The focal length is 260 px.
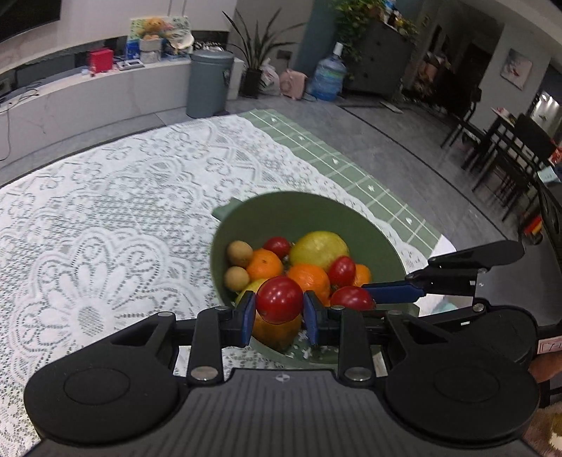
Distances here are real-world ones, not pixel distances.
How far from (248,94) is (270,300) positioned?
196.8cm

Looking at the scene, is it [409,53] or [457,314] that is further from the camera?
[409,53]

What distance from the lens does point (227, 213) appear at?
0.25m

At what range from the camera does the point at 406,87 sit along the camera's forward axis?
3421 mm

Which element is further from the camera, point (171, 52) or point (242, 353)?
point (171, 52)

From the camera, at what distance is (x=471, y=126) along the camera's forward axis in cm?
219.5

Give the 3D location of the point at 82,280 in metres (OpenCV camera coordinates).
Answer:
(-0.231, 0.052, 0.236)

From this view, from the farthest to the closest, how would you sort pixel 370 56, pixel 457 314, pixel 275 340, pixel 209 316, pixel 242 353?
1. pixel 370 56
2. pixel 242 353
3. pixel 275 340
4. pixel 457 314
5. pixel 209 316

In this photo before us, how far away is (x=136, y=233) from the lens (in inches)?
11.82

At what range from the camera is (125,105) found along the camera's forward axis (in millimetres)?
1162

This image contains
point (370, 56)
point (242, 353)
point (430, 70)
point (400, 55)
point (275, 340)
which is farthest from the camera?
point (430, 70)

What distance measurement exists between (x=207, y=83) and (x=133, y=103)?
449 millimetres

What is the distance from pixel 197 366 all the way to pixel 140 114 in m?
1.65

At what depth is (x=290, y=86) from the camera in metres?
1.91

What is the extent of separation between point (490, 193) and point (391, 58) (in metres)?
1.88

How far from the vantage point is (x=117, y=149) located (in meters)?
0.40

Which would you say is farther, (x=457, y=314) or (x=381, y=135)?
(x=381, y=135)

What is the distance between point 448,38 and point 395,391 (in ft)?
19.06

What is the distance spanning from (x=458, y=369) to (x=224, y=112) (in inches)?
64.32

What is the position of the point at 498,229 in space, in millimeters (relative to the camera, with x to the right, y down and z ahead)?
(1722, -49, 1571)

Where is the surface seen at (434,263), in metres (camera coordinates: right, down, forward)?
(0.127, 0.024, 0.192)

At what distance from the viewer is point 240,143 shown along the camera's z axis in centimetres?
49.6

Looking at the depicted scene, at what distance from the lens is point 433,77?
3632mm
